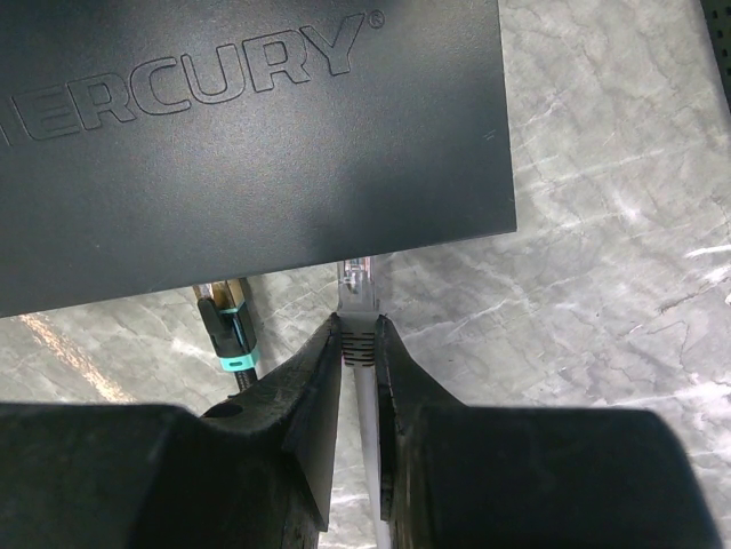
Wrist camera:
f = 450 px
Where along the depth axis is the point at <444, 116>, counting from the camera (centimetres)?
around 10.4 centimetres

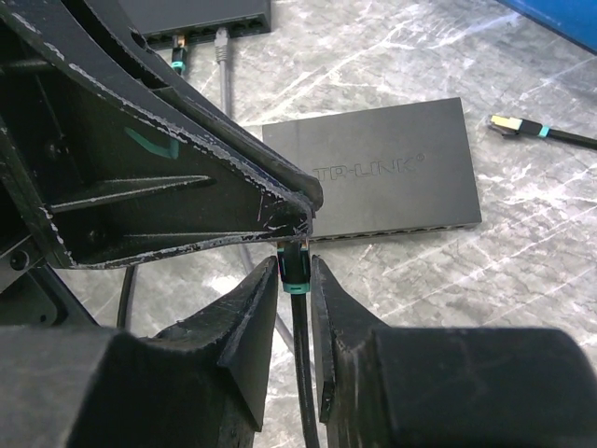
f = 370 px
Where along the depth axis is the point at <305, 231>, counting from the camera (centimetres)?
around 12.7 centimetres

